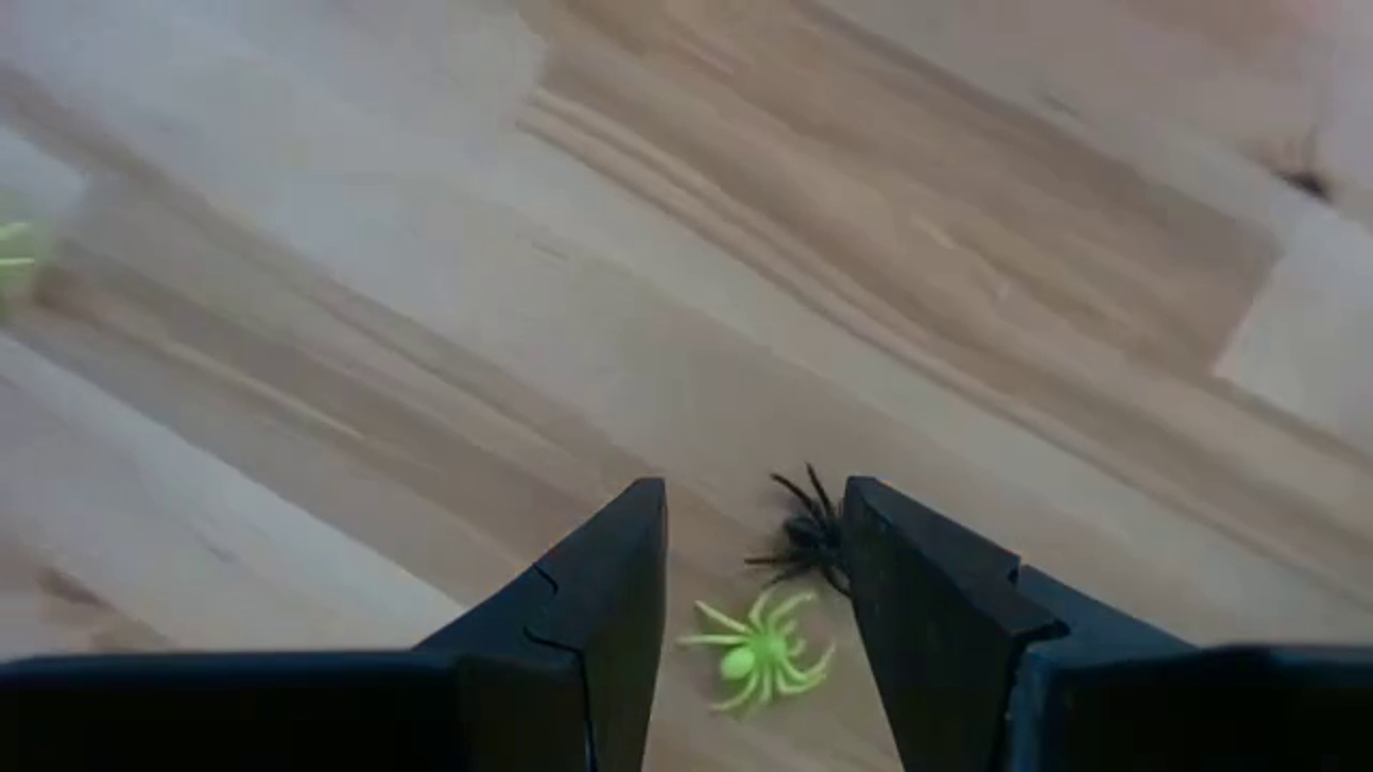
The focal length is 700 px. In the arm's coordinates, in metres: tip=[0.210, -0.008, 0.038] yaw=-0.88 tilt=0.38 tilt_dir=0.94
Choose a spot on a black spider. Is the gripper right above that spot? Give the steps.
Black spider: pixel (809, 535)
Going straight down, the gripper lands at: (769, 468)
Error right in the picture ≈ 0.009 m
Error up in the picture ≈ -0.015 m
Picture right, in the arm's axes = (cos(yaw), sin(yaw)) = (cos(-0.88), sin(-0.88)) = (0.637, -0.771)
Picture up, in the arm's axes = (-sin(yaw), cos(yaw)) = (0.771, 0.637)
Move = error right · picture right + error up · picture up = 0.009 · (0.637, -0.771) + (-0.015) · (0.771, 0.637) = (-0.006, -0.016) m
Goal = tip + move = (0.210, -0.008) + (-0.006, -0.016) = (0.204, -0.024) m
Length of the move = √((-0.006)² + (-0.016)²) = 0.017 m
Lined up (within 0.02 m)? 0.017 < 0.02, so yes
